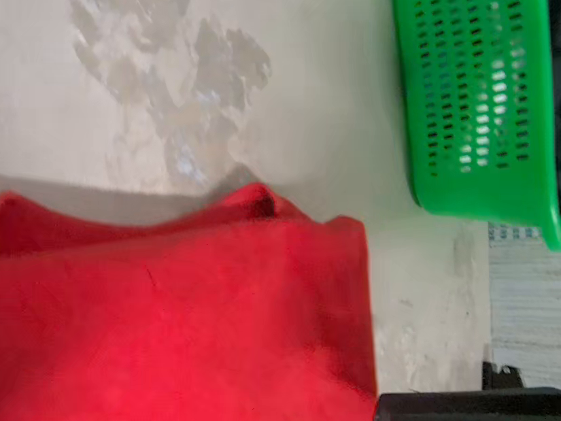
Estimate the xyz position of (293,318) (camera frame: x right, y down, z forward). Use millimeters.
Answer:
(5, 51, 232)

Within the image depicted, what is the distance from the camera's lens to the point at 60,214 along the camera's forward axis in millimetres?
141

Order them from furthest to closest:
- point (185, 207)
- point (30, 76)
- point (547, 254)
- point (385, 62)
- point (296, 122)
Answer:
point (547, 254), point (385, 62), point (296, 122), point (185, 207), point (30, 76)

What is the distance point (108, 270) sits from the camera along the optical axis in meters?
0.138

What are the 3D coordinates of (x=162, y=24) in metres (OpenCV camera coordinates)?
(-0.051, -0.073, 0.197)

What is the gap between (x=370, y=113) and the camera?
365 millimetres

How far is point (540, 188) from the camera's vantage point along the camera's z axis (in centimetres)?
35.3

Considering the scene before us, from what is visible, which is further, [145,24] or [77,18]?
[145,24]

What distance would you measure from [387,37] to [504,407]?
271mm

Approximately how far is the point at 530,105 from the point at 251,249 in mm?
238

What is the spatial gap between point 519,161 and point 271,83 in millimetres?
194

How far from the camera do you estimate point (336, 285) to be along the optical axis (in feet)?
0.855

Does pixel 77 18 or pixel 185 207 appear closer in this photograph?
pixel 77 18

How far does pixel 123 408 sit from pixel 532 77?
1.064 ft

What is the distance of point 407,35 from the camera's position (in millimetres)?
401

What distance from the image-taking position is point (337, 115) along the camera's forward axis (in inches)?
12.70

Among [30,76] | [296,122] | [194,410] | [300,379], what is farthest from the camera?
[296,122]

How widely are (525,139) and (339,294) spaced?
0.179 m

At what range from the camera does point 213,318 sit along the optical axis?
183 mm

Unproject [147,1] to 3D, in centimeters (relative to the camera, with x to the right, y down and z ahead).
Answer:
(-5.6, -8.0, 19.1)

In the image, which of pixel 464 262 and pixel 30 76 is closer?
pixel 30 76

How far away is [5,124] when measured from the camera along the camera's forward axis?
13.4cm
